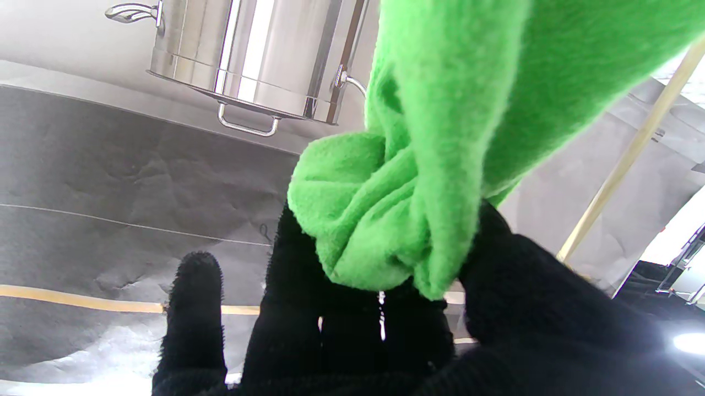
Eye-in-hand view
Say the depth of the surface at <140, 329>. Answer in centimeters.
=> 51.9 cm
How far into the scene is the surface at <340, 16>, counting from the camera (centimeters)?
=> 45.6 cm
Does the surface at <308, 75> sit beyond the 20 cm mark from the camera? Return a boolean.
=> True
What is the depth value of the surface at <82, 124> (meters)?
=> 0.409 m
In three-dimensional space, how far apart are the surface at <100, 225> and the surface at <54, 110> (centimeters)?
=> 17.0 cm
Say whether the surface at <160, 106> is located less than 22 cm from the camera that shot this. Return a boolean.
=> False
